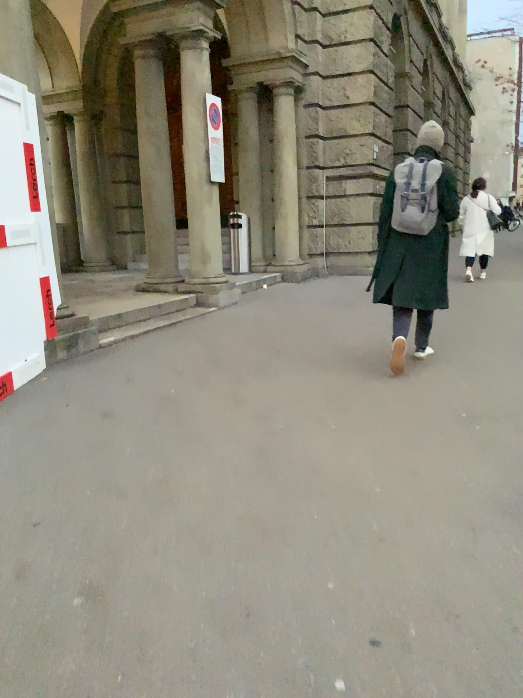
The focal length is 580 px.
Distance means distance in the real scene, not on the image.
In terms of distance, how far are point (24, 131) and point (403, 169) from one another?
2.74 metres

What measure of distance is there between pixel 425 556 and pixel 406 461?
0.81m

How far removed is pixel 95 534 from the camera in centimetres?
220

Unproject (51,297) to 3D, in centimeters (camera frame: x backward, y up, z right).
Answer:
(-460, 35, -166)

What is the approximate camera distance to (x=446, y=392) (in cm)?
384

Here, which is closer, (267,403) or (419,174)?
(267,403)

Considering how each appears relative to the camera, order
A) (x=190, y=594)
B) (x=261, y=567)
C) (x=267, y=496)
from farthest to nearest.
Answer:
1. (x=267, y=496)
2. (x=261, y=567)
3. (x=190, y=594)

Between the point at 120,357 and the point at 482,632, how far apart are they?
3717 mm

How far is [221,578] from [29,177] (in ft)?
11.2

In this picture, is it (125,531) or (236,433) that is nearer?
(125,531)

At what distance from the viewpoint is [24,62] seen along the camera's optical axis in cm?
474

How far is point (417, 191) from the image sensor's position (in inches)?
161

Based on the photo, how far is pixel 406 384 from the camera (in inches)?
159

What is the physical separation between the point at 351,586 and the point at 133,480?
1186mm

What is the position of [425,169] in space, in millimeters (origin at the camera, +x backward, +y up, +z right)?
(-4074, 1212, 1159)

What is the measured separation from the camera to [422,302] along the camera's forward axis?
14.0 feet

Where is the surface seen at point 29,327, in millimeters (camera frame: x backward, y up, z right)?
(-4293, 105, -1710)

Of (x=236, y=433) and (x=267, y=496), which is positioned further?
(x=236, y=433)

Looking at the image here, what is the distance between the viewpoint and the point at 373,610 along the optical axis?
1758 millimetres

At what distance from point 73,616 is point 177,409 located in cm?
188

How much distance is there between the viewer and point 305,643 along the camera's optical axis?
1641 mm

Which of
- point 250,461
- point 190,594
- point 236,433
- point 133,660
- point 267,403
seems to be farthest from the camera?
point 267,403

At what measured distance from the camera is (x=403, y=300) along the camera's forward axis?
13.8 feet
